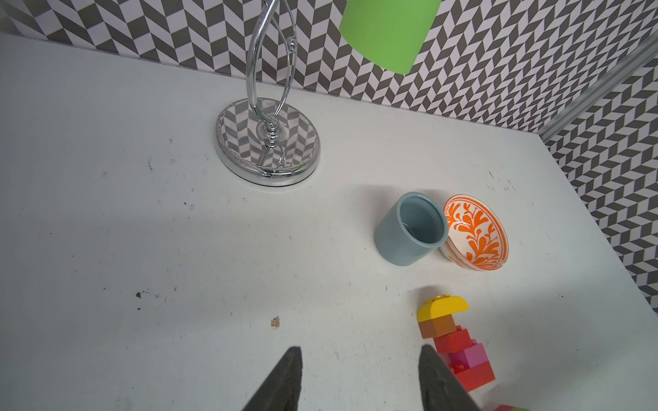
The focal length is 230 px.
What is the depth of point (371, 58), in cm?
21.6
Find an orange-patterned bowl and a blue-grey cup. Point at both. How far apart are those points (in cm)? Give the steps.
Orange-patterned bowl: at (476, 247), depth ≈ 37.7 cm
Blue-grey cup: at (403, 230), depth ≈ 27.6 cm
Difference in the image plane ≈ 14.5 cm
Depth difference = 37.7 - 27.6 = 10.1 cm
Straight-line distance = sqrt(difference in the image plane^2 + depth difference^2) = sqrt(14.5^2 + 10.1^2) = 17.7 cm
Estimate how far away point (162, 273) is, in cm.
23.7
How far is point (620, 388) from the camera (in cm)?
36.9
